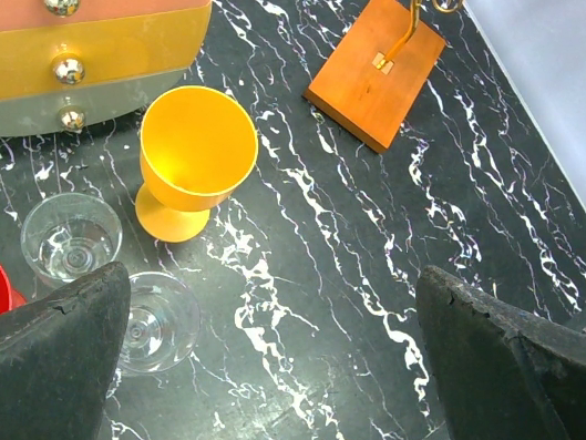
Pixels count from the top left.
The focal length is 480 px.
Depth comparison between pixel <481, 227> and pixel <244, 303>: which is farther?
Pixel <481, 227>
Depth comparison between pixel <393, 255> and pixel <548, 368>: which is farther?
Pixel <393, 255>
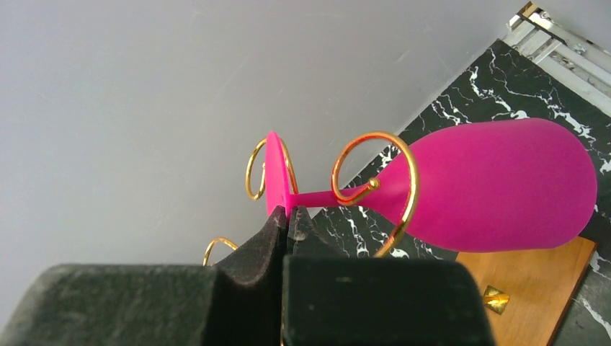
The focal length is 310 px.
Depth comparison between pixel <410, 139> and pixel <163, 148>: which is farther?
Pixel <410, 139>
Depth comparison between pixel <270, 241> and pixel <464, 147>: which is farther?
Pixel <464, 147>
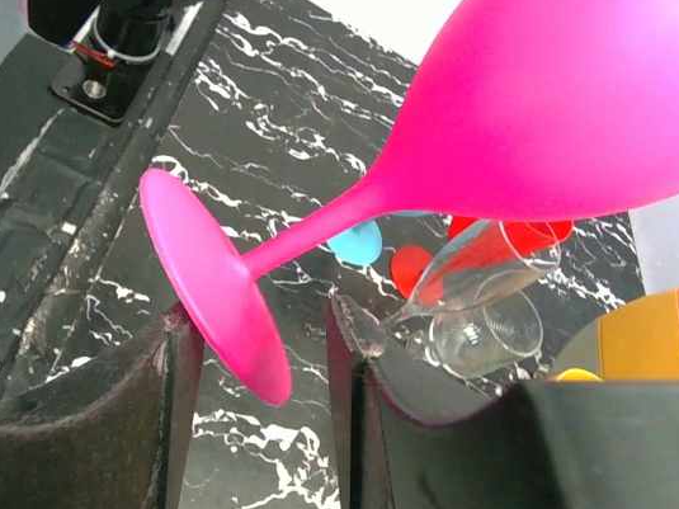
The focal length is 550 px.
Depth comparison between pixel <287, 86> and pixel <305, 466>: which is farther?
Pixel <287, 86>
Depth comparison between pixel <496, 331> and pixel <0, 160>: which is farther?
Pixel <496, 331>
